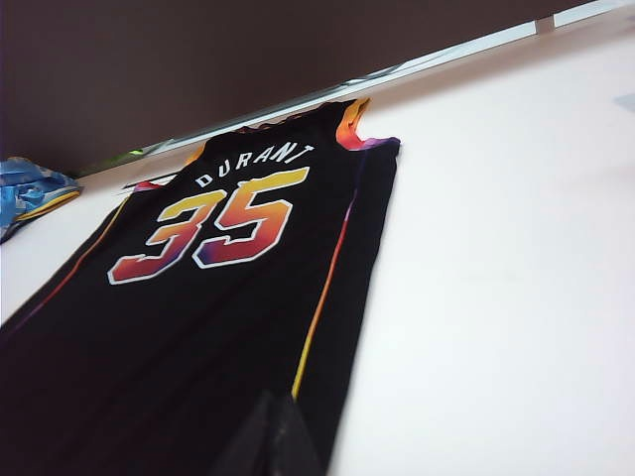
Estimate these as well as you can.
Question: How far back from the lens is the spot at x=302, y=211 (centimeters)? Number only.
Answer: 46.6

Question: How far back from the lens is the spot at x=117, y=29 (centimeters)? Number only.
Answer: 71.9

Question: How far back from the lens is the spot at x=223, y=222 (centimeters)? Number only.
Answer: 51.8

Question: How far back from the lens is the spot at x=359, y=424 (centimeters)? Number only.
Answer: 25.0

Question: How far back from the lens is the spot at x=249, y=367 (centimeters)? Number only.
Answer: 31.5

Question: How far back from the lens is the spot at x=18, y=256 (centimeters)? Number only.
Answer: 69.8

